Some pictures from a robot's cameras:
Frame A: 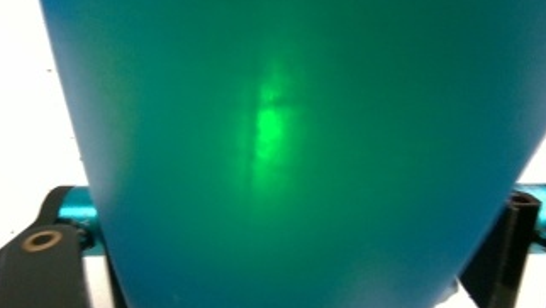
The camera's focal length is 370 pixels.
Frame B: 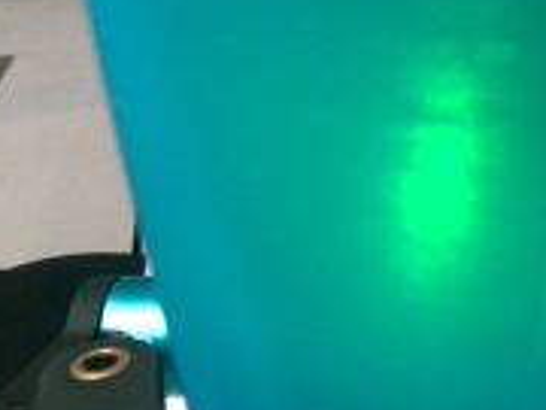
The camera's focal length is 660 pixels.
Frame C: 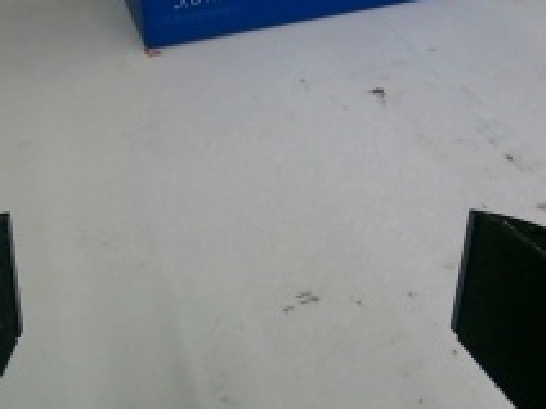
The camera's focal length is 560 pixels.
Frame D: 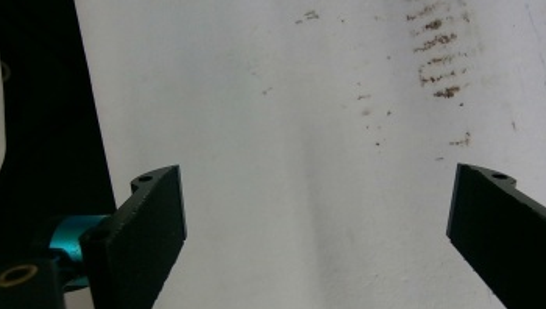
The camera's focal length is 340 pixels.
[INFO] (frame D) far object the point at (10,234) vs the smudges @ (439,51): the point at (10,234)
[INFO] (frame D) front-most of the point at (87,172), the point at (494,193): the point at (494,193)
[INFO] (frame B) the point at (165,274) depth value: 6.2 cm
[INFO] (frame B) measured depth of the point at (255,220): 5.1 cm
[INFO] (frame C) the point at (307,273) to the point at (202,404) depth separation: 4.2 cm
